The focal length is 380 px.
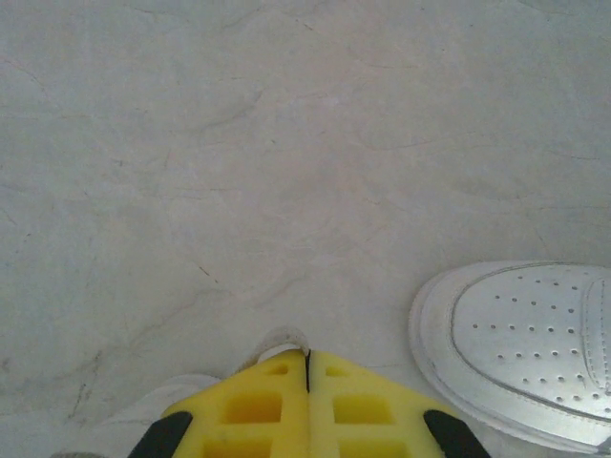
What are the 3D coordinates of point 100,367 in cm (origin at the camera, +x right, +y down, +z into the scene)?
(-12.9, 8.9, 24.0)

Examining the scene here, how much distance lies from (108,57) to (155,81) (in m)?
0.048

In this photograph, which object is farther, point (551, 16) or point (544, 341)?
point (551, 16)

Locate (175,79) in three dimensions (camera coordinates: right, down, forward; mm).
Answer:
(-98, -117, 290)

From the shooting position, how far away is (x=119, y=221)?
26.4 cm

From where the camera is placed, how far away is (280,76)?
285 millimetres

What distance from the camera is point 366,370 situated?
79 millimetres

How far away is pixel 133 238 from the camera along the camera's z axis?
0.260m

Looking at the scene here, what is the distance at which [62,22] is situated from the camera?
1.022 ft

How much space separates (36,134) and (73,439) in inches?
8.68

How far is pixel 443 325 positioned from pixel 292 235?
11.0 centimetres

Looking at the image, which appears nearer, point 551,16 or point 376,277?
point 376,277

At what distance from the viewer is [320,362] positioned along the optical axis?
0.083 meters

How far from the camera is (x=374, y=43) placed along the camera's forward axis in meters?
0.287

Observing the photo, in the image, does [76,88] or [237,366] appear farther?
[76,88]

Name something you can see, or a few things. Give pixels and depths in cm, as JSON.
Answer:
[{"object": "table", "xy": [239, 143], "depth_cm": 27.3}]

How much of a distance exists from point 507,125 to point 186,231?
0.237 meters

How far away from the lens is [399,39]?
28.6cm
